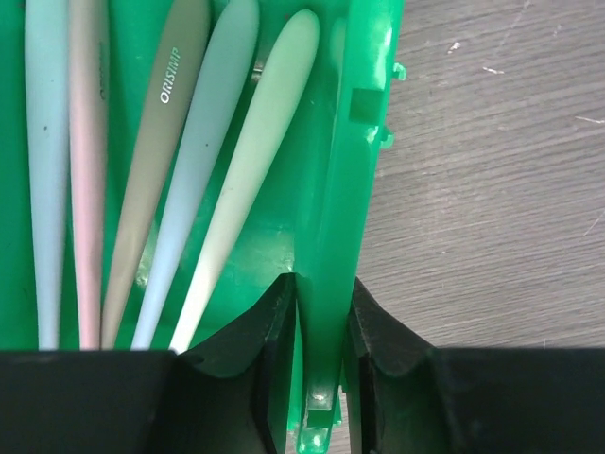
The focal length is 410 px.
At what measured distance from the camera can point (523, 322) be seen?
0.199m

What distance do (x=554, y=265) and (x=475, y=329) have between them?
49 mm

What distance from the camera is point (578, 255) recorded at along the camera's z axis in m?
0.183

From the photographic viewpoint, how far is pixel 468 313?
0.645ft

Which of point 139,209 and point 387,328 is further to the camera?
point 139,209

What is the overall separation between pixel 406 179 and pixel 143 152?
101 millimetres

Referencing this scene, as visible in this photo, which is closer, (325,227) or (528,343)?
(325,227)

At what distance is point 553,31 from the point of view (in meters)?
0.146

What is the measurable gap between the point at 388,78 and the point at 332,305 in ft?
0.188

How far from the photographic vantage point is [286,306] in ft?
0.359

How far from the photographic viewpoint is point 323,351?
0.368 ft

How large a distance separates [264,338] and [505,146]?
5.20 inches

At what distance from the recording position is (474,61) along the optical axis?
0.494 ft

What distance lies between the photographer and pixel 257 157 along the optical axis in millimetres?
137

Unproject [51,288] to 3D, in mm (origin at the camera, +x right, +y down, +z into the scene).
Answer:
(-90, 22, 151)

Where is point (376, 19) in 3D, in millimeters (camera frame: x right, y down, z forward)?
(14, -40, 78)

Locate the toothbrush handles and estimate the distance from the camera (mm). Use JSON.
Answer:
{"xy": [165, 161], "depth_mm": 139}
